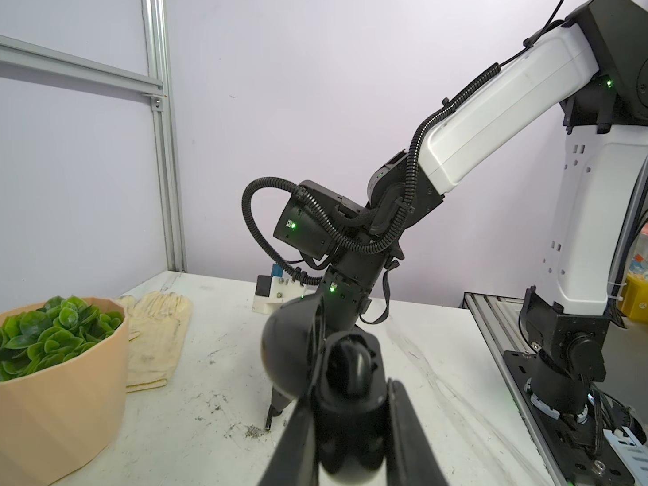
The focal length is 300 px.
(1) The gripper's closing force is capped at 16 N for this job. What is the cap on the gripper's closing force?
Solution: 16 N
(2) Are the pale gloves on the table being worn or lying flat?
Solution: They are lying flat on the table, with no one wearing them.
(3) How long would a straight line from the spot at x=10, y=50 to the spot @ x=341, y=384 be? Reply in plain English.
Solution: The real-world distance between the spot at x=10, y=50 and the spot @ x=341, y=384 is approximately 60.5 centimeters.
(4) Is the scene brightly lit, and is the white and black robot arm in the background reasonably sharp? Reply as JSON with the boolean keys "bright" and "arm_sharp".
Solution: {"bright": true, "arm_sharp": true}
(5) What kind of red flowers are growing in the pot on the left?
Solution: There are no red flowers in the pot; it holds a plant with green leaves.
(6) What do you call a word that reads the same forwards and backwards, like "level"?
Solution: A palindrome
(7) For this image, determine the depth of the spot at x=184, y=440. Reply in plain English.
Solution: The estimated depth of the spot at x=184, y=440 from the camera is 35.4 centimeters.
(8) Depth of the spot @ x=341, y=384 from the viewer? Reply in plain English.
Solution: In camera coordinates, the spot @ x=341, y=384 has a depth of 8.1 centimeters.
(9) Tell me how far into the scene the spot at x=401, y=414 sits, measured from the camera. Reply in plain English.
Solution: In this image, the depth of the spot at x=401, y=414 is roughly 7.8 centimeters.
